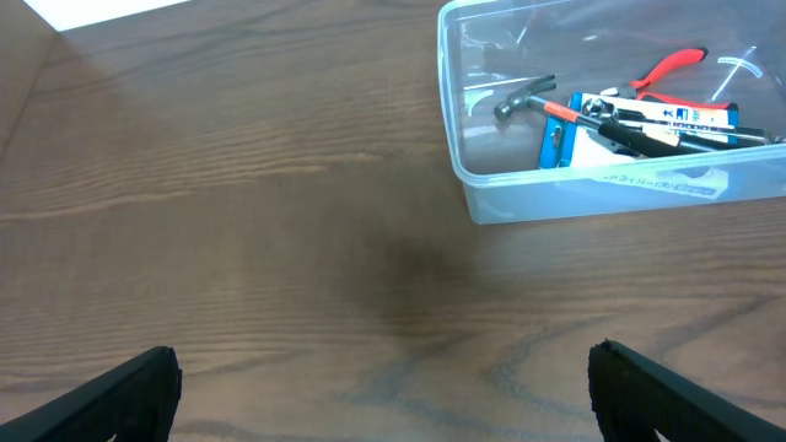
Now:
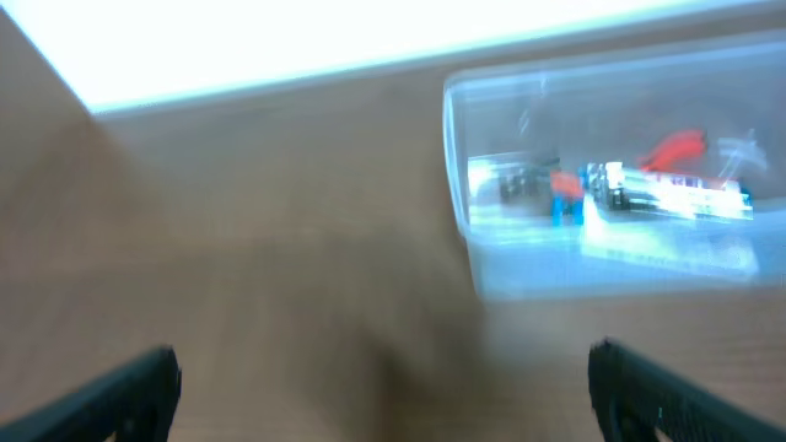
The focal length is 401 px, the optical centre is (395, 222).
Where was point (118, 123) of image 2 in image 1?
[90, 40]
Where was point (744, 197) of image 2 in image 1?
[727, 121]
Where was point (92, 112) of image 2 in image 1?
[57, 30]
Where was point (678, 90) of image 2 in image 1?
[682, 4]
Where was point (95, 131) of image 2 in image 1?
[63, 47]
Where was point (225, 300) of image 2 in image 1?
[239, 230]
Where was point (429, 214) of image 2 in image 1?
[425, 140]
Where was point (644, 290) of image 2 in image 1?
[621, 213]
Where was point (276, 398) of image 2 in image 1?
[298, 316]
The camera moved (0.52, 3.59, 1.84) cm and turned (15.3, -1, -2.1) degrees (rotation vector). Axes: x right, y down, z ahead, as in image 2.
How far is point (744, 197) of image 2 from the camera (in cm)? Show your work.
In image 1: (727, 121)
Lens distortion: small
With the camera's turn undone = (727, 121) rotated by (-15.3, 1, 2.1) degrees = (731, 242)
Parallax in y = 242 - 197 = 45 px
Pixels from centre = 242 - 222 = 20 px
Depth = (focal length · move down - pixels from centre · move ahead) / parallax = (401 · 3.59 - 20 · 1.84) / 45 = (1439.59 - 36.8) / 45 = 1402.79 / 45 = 31.2 cm
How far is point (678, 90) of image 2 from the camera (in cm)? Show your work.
In image 1: (682, 4)
Lens distortion: small
With the camera's turn undone = (682, 4) rotated by (-15.3, 1, 2.1) degrees = (670, 135)
Parallax in y = 135 - 90 = 45 px
Pixels from centre = 135 - 222 = -87 px
Depth = (focal length · move down - pixels from centre · move ahead) / parallax = (401 · 3.59 - (-87) · 1.84) / 45 = (1439.59 - (-160.08)) / 45 = 1599.67 / 45 = 35.5 cm
